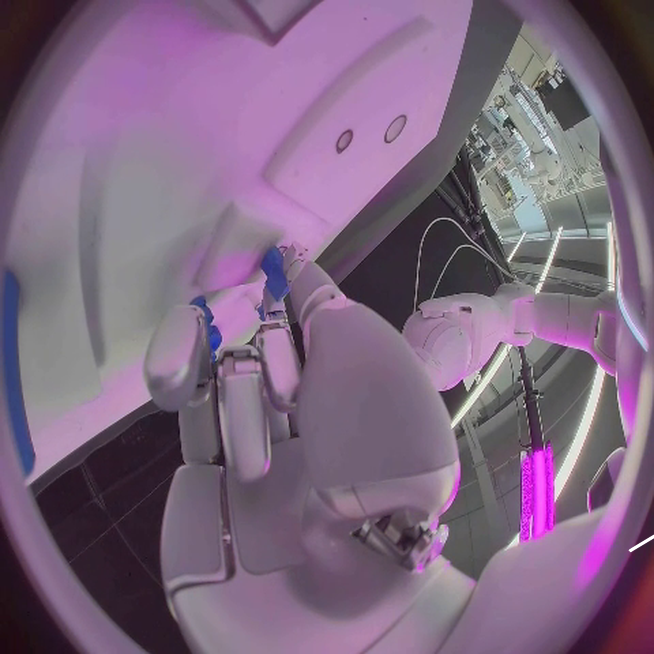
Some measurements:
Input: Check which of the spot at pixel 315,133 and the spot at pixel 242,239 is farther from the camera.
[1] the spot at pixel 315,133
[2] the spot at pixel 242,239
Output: [2]
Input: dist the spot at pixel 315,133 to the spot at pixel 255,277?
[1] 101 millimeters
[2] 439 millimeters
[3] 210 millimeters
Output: [1]
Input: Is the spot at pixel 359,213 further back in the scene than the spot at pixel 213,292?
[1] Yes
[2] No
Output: [1]
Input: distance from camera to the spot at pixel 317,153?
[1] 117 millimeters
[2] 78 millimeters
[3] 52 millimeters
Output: [2]
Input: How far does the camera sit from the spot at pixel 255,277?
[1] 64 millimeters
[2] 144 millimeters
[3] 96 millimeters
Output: [2]
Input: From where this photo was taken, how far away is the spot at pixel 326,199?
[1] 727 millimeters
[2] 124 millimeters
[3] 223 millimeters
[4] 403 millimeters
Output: [2]
